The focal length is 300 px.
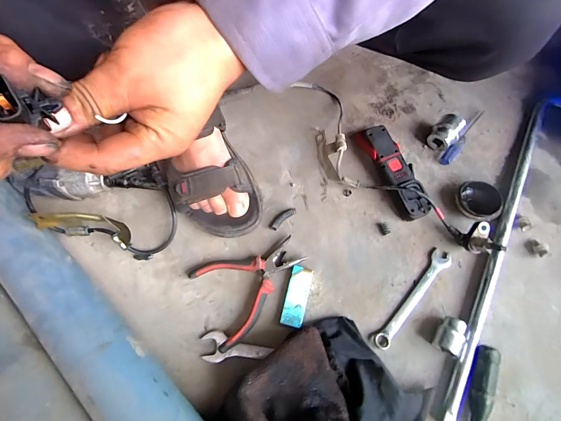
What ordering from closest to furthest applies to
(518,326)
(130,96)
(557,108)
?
(130,96) → (518,326) → (557,108)

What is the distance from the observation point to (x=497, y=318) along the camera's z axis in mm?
376

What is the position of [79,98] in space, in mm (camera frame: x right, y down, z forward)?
(-113, -63, 170)

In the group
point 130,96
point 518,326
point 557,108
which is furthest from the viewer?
point 557,108

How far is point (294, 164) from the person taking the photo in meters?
0.47

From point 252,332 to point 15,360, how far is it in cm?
24.9

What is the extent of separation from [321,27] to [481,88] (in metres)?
0.43

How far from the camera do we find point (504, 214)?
0.41 meters

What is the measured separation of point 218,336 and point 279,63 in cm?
31.7

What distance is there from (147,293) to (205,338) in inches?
3.93

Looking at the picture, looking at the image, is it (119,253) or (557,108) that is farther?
(557,108)

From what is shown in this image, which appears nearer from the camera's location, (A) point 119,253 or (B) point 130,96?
(B) point 130,96

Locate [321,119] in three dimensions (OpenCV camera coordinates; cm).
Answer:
(6.9, -15.2, 49.8)

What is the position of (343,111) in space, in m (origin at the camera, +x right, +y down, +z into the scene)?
(0.104, -0.164, 0.494)

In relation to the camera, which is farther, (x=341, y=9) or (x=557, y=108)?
(x=557, y=108)

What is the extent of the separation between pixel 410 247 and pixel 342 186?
4.96 inches

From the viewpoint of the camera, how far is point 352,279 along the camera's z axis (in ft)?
1.29

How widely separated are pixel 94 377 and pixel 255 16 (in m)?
0.34

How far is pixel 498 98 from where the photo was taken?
0.48 meters

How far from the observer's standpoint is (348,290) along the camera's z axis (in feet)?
1.28

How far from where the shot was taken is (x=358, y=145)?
1.521 ft

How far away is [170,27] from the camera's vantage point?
0.560 ft

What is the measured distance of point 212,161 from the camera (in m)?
0.39
